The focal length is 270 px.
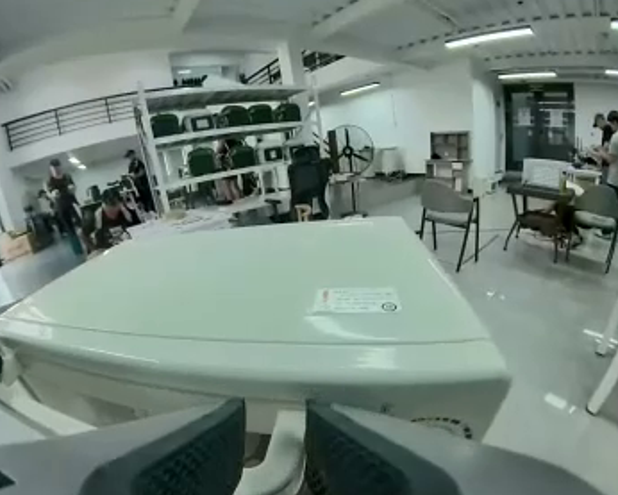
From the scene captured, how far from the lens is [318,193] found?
249.4 centimetres

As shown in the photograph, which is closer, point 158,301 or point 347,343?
point 347,343

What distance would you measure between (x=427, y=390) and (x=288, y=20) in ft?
13.319

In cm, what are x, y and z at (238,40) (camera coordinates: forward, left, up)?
(269.9, 76.1, 247.9)

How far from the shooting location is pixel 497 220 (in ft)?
11.242

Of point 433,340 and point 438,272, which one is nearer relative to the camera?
point 433,340

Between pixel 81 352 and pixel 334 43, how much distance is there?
4.519m

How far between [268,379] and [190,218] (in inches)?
74.37

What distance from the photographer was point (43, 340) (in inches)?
5.24

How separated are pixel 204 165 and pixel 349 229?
8.147 ft

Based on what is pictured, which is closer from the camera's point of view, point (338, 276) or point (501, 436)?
point (338, 276)

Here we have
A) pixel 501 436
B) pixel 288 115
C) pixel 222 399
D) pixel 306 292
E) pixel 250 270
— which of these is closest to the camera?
pixel 222 399

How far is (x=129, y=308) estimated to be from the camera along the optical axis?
170mm

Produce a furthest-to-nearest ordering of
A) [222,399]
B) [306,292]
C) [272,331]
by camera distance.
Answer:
[306,292] > [272,331] > [222,399]

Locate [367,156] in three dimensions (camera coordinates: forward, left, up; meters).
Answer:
(3.944, -0.879, 1.360)

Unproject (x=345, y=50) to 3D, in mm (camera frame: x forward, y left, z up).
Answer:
(3576, -609, 2927)

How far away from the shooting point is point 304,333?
0.135 metres

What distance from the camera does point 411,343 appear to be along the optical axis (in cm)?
12.0

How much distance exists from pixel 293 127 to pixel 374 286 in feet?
10.486

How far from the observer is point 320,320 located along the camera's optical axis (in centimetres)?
14.4

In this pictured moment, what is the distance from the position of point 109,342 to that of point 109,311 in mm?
43

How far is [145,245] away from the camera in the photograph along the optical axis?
32.2cm

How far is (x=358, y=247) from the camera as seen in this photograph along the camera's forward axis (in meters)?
0.241
